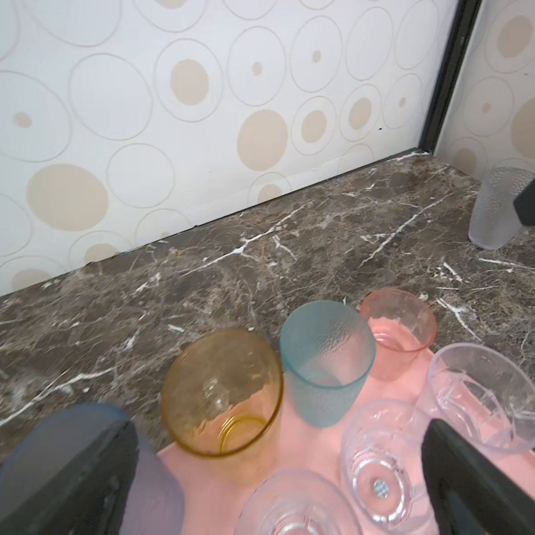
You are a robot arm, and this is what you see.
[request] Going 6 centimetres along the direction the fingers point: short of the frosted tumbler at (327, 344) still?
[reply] Yep
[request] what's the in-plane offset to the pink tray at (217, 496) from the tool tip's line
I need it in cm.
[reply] Translate 5.5 centimetres left and 21.6 centimetres down.
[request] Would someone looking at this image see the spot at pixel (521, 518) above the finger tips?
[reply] Nope.
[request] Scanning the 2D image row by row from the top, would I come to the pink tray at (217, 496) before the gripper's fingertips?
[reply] Nope.
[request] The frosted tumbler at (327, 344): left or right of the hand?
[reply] I'd say right.
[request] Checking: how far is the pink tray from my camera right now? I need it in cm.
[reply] It's roughly 27.9 centimetres from the lens.
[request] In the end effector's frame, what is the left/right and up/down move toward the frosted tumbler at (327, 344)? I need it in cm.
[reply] Move the gripper 4.4 centimetres right and 8.0 centimetres down.
